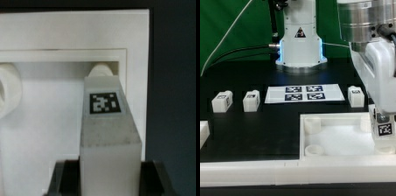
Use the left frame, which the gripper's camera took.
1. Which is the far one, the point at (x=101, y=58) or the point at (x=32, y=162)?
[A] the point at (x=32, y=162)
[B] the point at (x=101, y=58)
A
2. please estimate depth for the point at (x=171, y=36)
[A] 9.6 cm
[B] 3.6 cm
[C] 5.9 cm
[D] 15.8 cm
D
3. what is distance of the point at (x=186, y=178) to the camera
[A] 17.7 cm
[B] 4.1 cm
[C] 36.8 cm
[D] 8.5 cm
A
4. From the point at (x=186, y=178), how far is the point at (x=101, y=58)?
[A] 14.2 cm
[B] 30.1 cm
A
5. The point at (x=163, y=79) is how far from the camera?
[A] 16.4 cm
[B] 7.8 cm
A
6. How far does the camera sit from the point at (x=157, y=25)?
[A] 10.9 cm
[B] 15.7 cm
B
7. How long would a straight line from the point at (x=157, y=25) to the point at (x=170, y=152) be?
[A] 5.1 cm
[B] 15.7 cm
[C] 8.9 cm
C
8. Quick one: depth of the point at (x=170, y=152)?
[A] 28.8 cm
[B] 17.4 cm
B
